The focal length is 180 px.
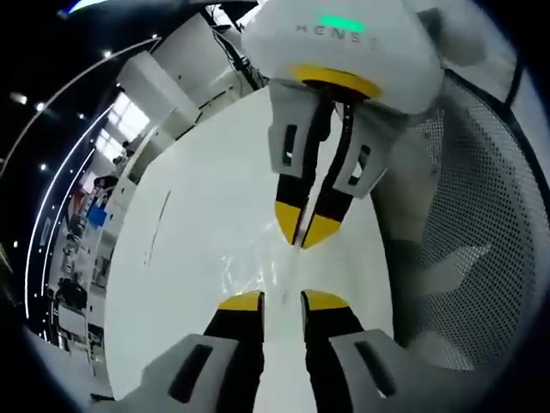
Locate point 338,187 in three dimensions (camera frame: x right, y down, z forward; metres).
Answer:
(0.041, -0.013, 0.119)

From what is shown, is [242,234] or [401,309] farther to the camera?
[242,234]

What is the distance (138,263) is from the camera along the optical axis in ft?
1.491

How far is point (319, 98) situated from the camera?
0.093 metres

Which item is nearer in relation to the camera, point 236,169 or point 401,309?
point 401,309

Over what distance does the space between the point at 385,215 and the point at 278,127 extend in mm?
186

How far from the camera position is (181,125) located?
3612 mm

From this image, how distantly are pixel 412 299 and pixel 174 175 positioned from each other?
0.764 meters

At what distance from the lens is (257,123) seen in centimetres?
49.7

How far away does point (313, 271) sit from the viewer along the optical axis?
22.3cm

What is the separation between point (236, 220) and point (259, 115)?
0.368m

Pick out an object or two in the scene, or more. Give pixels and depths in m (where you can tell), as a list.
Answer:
- clear plastic zip bag (254, 274)
- white table (189, 249): 0.355 m

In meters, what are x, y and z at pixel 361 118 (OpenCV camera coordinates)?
(0.048, -0.051, 0.088)

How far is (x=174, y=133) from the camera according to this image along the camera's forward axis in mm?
3625

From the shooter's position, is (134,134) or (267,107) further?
(134,134)

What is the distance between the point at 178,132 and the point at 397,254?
4725 millimetres

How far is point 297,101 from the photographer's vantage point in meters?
0.097

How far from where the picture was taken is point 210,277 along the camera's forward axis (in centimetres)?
29.3
